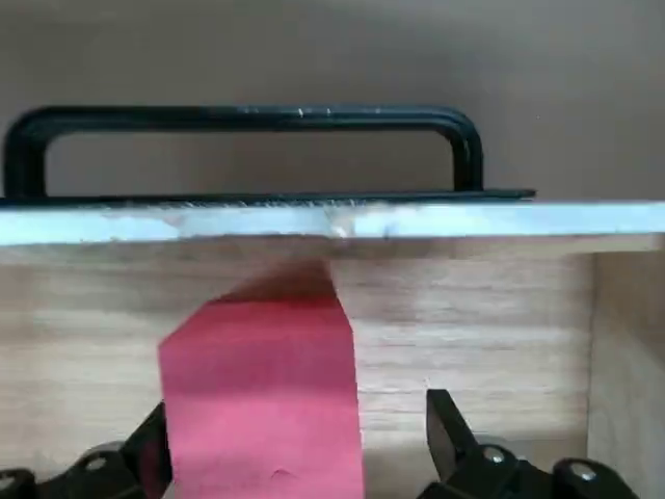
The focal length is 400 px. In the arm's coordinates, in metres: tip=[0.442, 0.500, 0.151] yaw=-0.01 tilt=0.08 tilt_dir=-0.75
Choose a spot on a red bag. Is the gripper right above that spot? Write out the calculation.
Red bag: pixel (261, 390)
Going straight down, the gripper lands at: (311, 392)
Offset right in the picture ≈ -0.014 m
Offset up in the picture ≈ 0.022 m
Picture right, in the arm's axes = (cos(yaw), sin(yaw)) = (cos(-0.01), sin(-0.01)) = (1.000, -0.010)
Picture up, in the arm's axes = (-sin(yaw), cos(yaw)) = (0.010, 1.000)
Move = offset right × picture right + offset up × picture up = -0.014 × (1.000, -0.010) + 0.022 × (0.010, 1.000) = (-0.014, 0.022) m
New position = tip + move = (0.442, 0.500) + (-0.014, 0.022) = (0.428, 0.522) m
Distance to move = √((-0.014)² + 0.022²) = 0.026 m
Lined up (within 0.02 m)? 0.026 ≥ 0.02, so no
